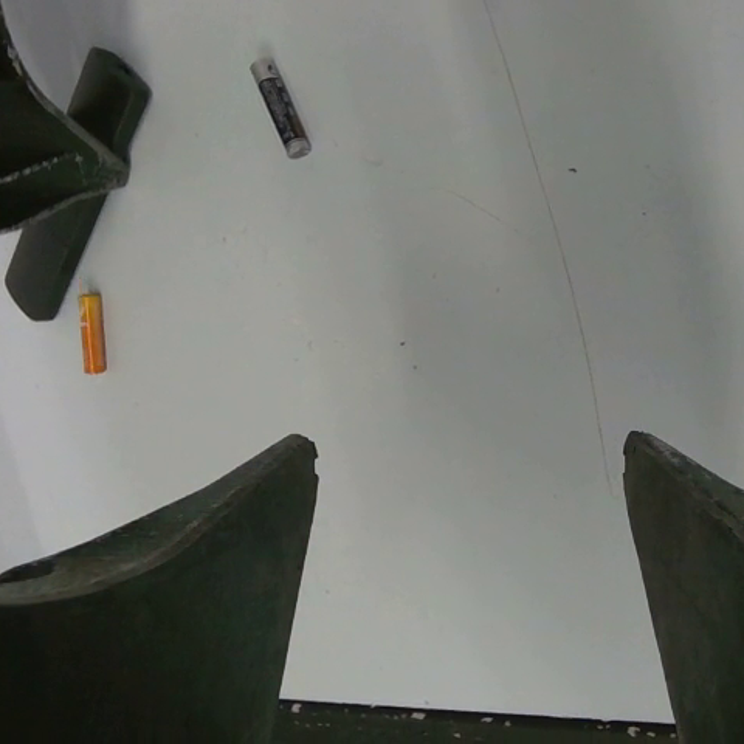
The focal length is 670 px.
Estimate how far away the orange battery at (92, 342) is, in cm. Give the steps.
True span ≈ 4.5 cm
Edges: (89, 292), (95, 374)
Span in pixels = sqrt((95 - 89)^2 + (374 - 292)^2) = 82 px
Depth = focal length * true span / span in pixels = 670 * 4.5 / 82 = 36.8 cm
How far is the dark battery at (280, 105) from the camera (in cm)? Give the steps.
True span ≈ 4.5 cm
Edges: (260, 59), (302, 156)
Span in pixels = sqrt((302 - 260)^2 + (156 - 59)^2) = 106 px
Depth = focal length * true span / span in pixels = 670 * 4.5 / 106 = 28.4 cm
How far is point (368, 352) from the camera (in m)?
0.29
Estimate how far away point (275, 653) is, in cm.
11.9
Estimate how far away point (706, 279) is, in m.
0.23
